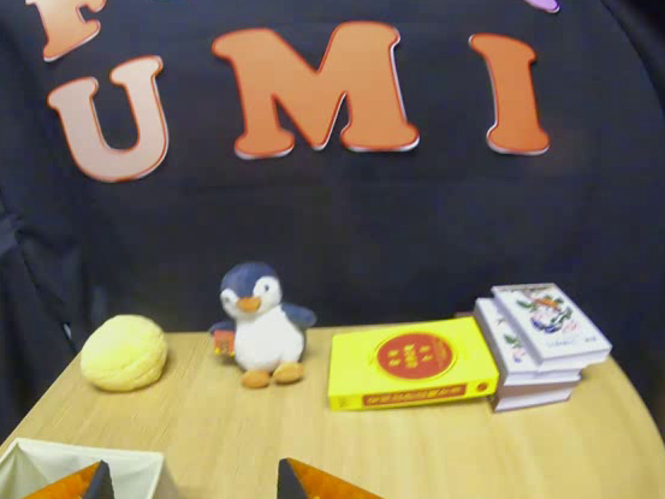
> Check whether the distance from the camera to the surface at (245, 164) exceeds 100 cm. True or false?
False
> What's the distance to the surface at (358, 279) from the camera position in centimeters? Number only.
83.1
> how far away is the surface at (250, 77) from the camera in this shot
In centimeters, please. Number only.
70.6
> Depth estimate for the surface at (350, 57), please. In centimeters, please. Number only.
68.5
